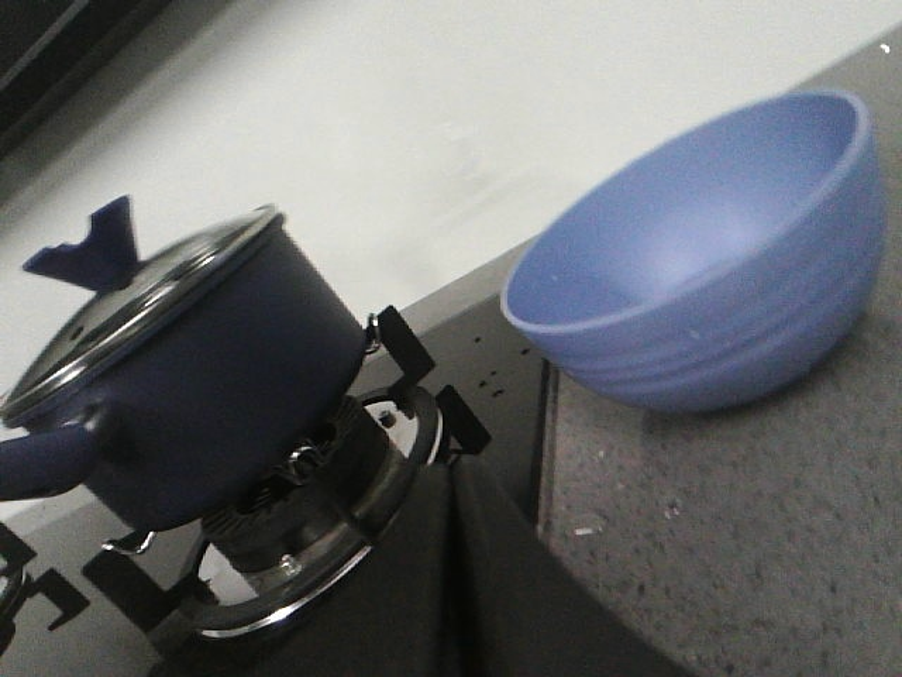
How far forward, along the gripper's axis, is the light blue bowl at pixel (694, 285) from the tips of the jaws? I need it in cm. Something like 9.6 centimeters.
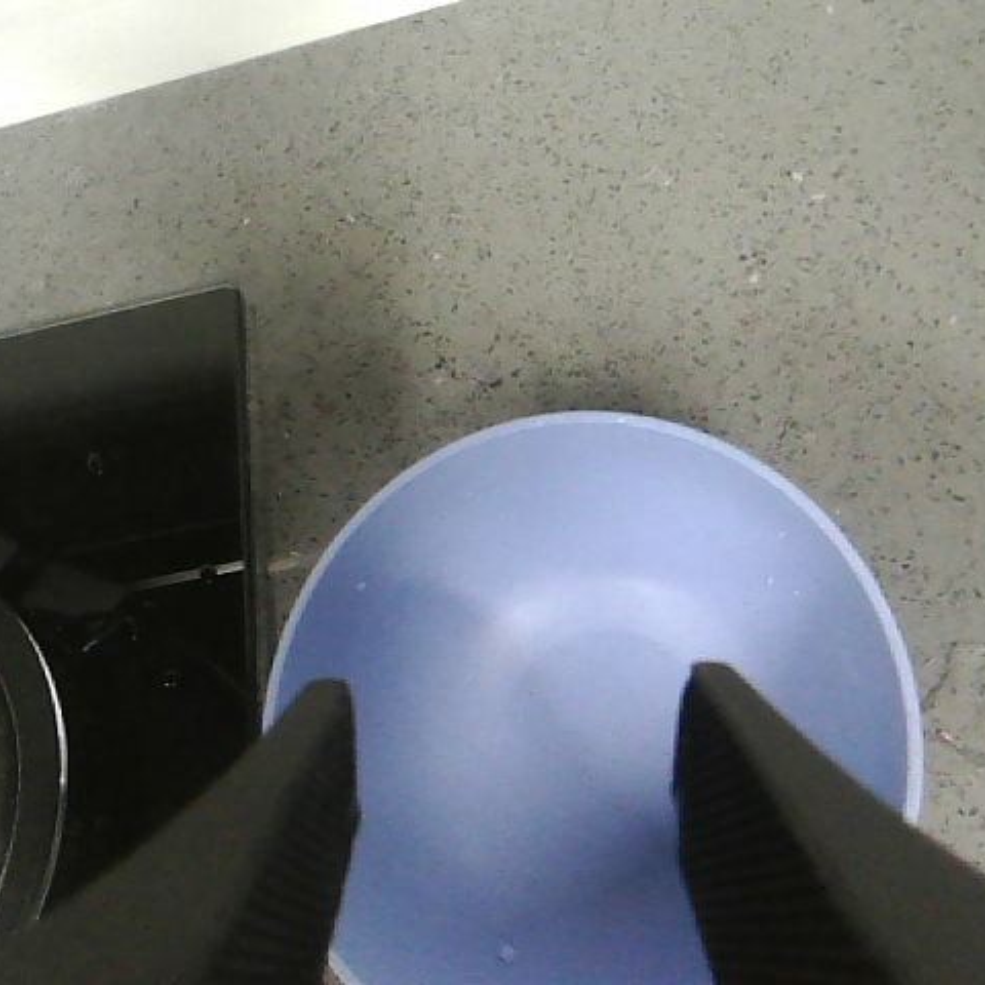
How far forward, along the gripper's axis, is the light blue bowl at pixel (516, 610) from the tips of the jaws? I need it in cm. Something like 17.1 centimeters.
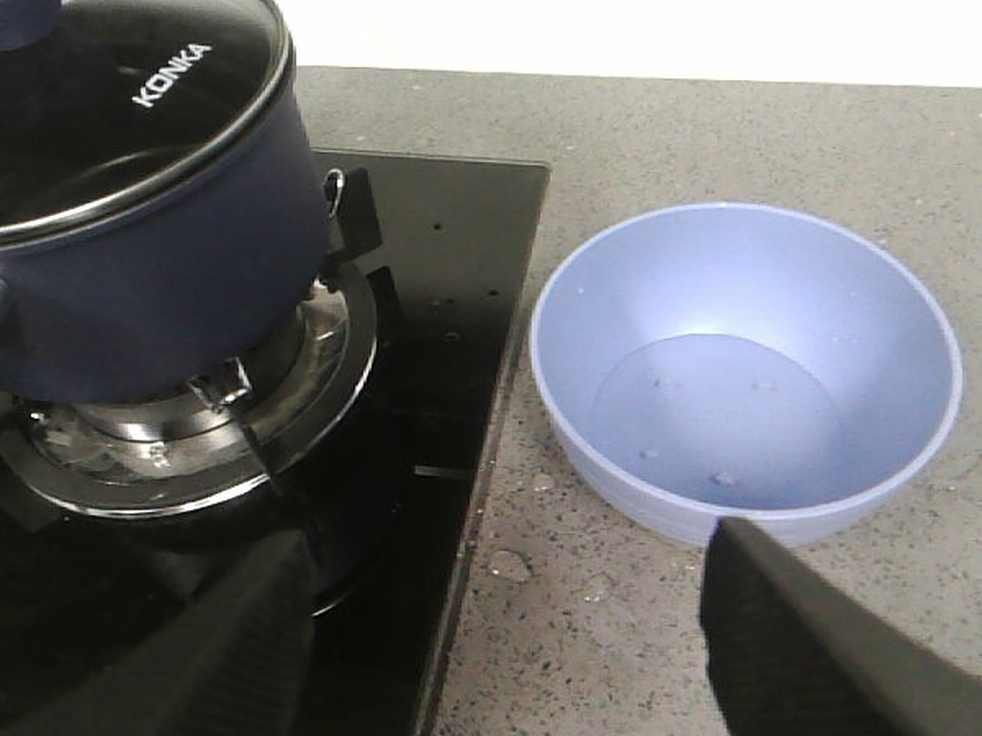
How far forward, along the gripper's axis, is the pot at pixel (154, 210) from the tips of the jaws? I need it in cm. Something like 14.7 centimeters.
